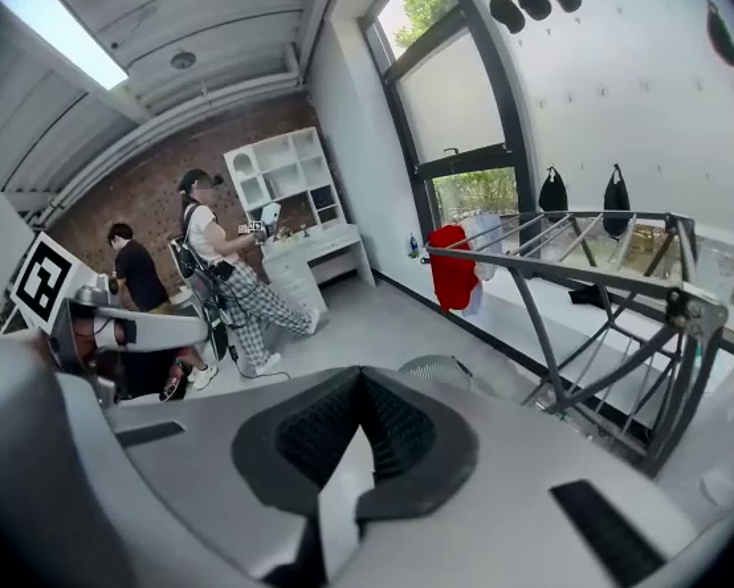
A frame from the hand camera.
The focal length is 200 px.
- Can you tell how much farther the camera is from pixel (376, 223) than from the basket seen at (439, 372)?
- About 0.93 m.
- As seen in the photo, which lies farther from the camera: pixel (296, 319) or pixel (482, 133)?
- Pixel (296, 319).
- What's the z-distance of pixel (433, 318) from the camera?
- About 1.56 m.
- Please report the distance between the lens and pixel (428, 346).
- About 1.34 m.
- What's the straight distance from pixel (433, 318) over to the basket seen at (439, 372)?
- About 0.68 m.
- What is the depth value of pixel (229, 118)?
- About 1.49 m.
- Please tell me the depth of pixel (451, 318) as seen from the camera.
- About 1.45 m.
